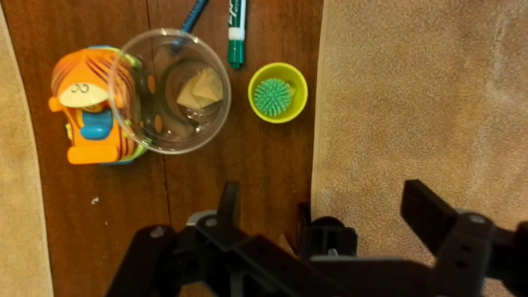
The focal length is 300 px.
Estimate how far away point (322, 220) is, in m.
0.314
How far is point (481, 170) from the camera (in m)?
0.335
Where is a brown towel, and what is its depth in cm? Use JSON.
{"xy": [422, 104], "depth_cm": 32.4}
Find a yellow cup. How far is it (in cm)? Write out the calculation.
Pixel: (283, 71)
Opposite edges: (256, 113), (299, 71)
Apparent size = √((299 - 256)² + (113 - 71)²) = 60 px
Actual size ≈ 5.9 cm
Depth = focal length × actual size / apparent size = 300 × 5.9 / 60 = 29.5 cm
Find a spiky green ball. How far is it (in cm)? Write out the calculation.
Pixel: (272, 98)
Opposite edges: (268, 79), (275, 115)
Apparent size = √((275 - 268)² + (115 - 79)²) = 37 px
Actual size ≈ 3.7 cm
Depth = focal length × actual size / apparent size = 300 × 3.7 / 37 = 30.0 cm
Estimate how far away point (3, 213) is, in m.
0.375
